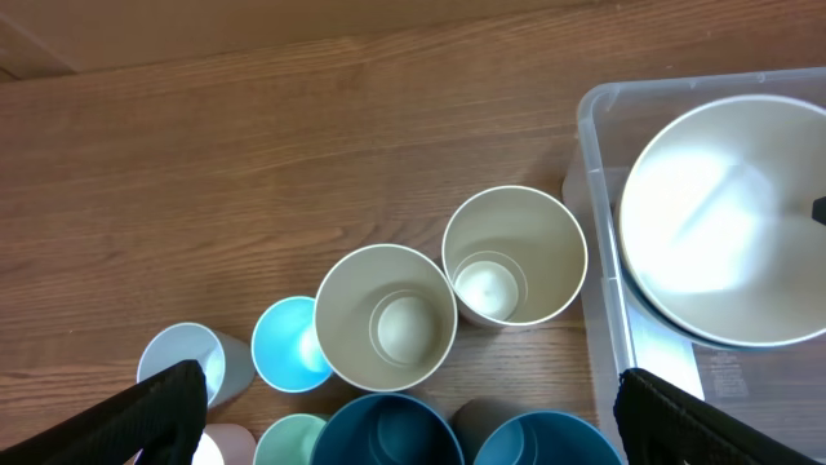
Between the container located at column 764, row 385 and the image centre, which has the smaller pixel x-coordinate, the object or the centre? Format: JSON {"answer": "the centre"}
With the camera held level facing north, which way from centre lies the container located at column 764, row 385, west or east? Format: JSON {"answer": "east"}
